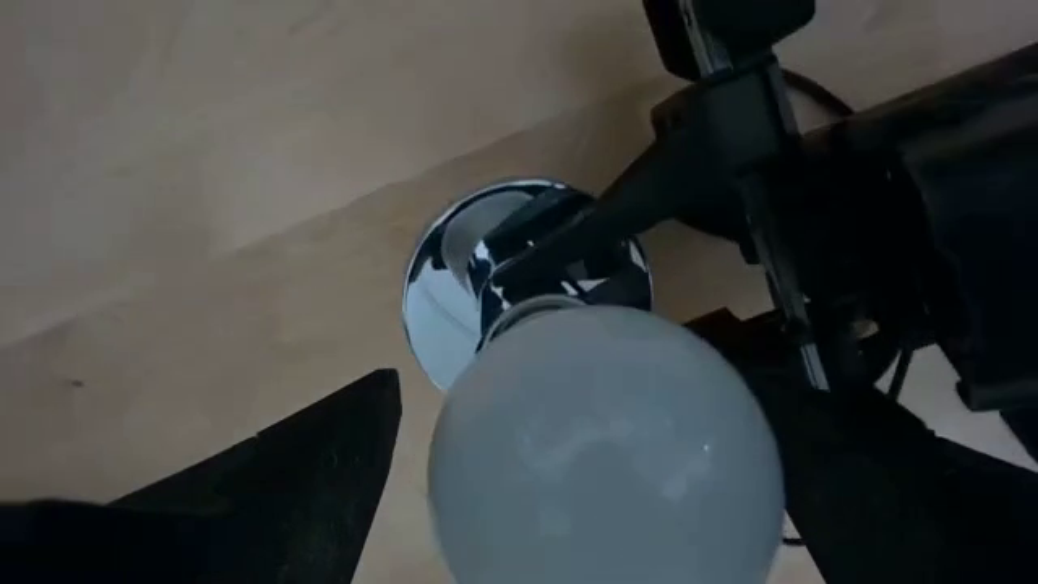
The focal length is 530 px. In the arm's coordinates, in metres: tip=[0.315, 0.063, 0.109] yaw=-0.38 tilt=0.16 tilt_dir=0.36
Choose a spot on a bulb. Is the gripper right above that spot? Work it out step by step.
Bulb: pixel (607, 471)
Going straight down, the gripper lands at: (573, 384)
Gap right in the image ≈ -0.001 m
Gap up in the image ≈ 0.000 m
Image right, in the arm's axes = (cos(yaw), sin(yaw)) = (cos(-0.38), sin(-0.38)) = (0.929, -0.371)
Image up, in the arm's axes = (-sin(yaw), cos(yaw)) = (0.371, 0.929)
Move = gap right × image right + gap up × image up = -0.001 × (0.929, -0.371) + 0.000 × (0.371, 0.929) = (-0.001, 0.000) m
Target = tip + move = (0.315, 0.063) + (-0.001, 0.000) = (0.314, 0.063) m
Length of the move = √((-0.001)² + 0.000²) = 0.001 m
Lined up (within 0.02 m)? 0.001 < 0.02, so yes
